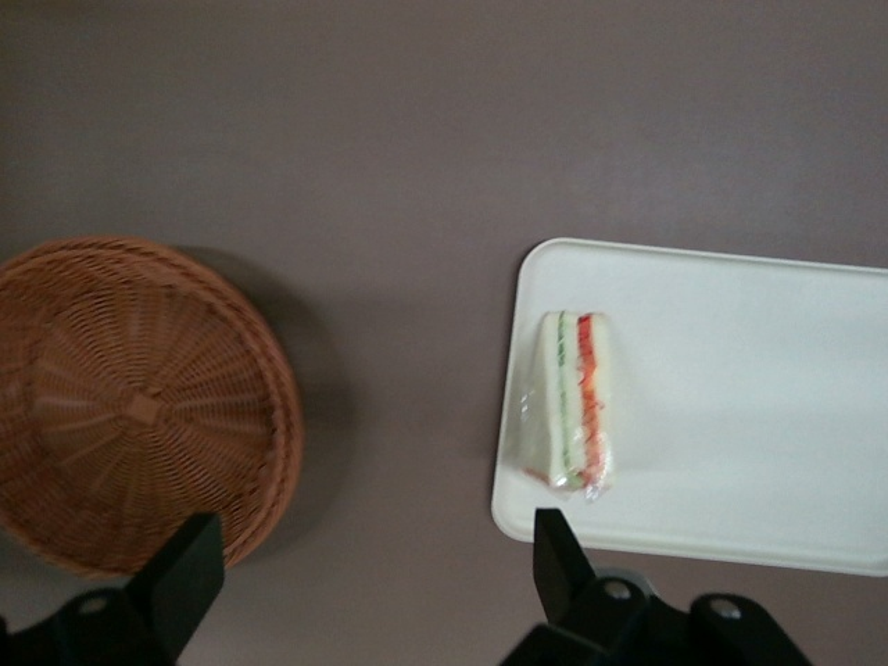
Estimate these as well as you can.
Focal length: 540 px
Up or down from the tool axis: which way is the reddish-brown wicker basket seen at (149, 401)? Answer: down
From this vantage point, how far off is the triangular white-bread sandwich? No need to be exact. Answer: 39 centimetres
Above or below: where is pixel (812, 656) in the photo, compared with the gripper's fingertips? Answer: below
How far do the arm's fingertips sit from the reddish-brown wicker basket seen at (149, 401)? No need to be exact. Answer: 38 centimetres
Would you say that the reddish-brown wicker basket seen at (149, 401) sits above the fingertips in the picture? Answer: yes
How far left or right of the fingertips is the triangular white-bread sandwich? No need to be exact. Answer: 10 centimetres right
